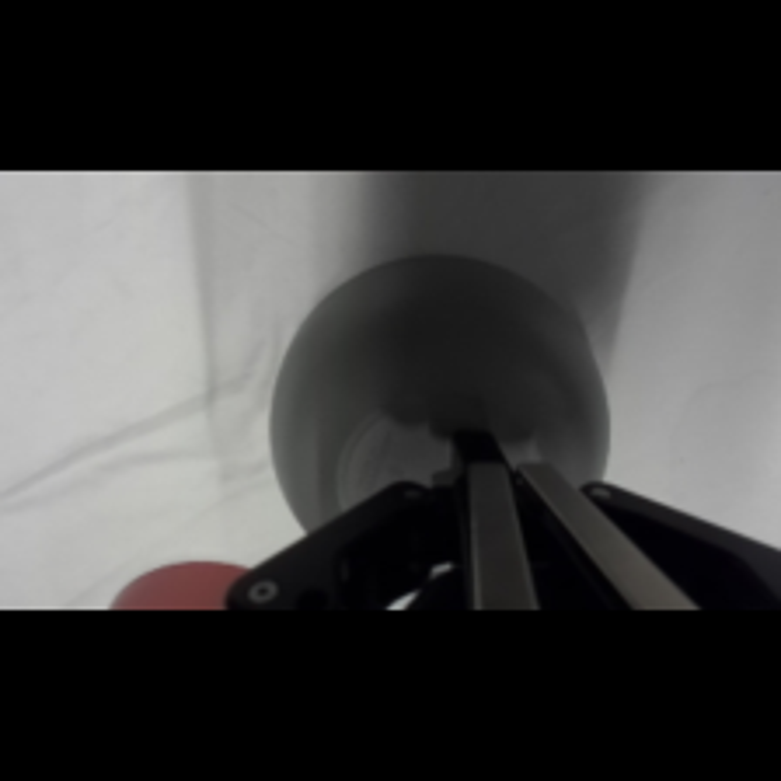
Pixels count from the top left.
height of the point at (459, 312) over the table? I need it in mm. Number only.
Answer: 48
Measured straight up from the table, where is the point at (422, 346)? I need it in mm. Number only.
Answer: 60
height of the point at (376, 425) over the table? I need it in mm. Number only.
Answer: 74
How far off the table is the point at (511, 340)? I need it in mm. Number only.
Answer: 53
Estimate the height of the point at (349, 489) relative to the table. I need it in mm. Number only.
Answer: 75
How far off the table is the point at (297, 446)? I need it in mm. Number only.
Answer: 57
